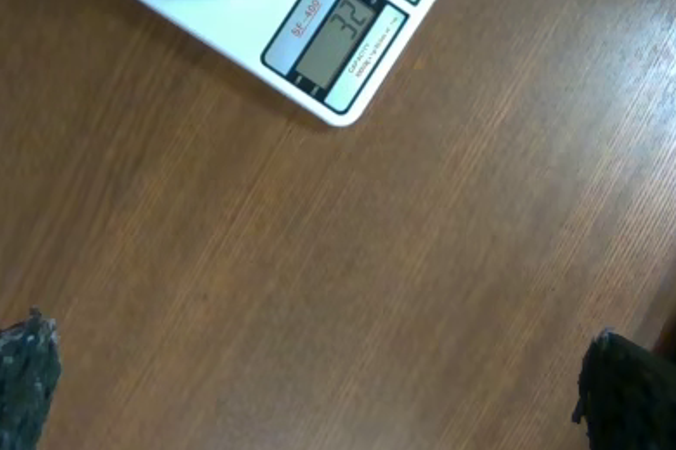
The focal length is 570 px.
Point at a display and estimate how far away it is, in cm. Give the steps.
Location: (352, 14)
Edge pixels: (310, 80), (362, 0)
Apparent size = √((362 − 310)² + (80 − 0)²) = 95 px
Physical size ≈ 5.3 cm
Distance = focal length × physical size / apparent size = 570 × 5.3 / 95 = 31.8 cm
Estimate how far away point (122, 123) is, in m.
0.32
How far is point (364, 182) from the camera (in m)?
0.32
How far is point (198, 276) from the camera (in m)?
0.32
